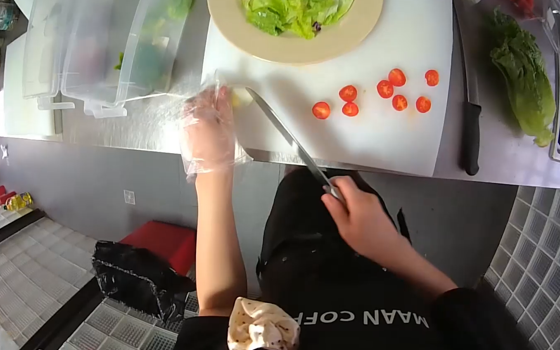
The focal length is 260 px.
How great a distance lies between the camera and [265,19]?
0.988 feet

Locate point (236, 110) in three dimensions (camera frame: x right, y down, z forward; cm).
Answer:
(-6.1, -9.2, 34.9)

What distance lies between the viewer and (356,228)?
0.996 feet

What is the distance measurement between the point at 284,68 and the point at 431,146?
26.5 centimetres

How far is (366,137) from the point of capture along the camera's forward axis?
0.372m

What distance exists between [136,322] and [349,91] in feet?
4.542

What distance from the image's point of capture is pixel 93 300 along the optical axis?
0.967 meters

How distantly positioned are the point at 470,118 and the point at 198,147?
440 millimetres

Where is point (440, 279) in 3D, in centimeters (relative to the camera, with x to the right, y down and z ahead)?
(23.1, 15.5, 29.1)

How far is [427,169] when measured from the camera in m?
0.370

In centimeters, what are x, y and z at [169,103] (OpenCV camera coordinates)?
(-19.6, -12.5, 40.9)

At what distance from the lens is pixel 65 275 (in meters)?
1.055

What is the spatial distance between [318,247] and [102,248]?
3.812 ft

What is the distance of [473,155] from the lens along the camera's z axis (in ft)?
1.159

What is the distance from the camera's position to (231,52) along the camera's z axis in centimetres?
34.9

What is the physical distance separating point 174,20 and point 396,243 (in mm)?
491

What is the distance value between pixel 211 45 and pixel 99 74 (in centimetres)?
24.8

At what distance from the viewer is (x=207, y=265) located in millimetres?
327
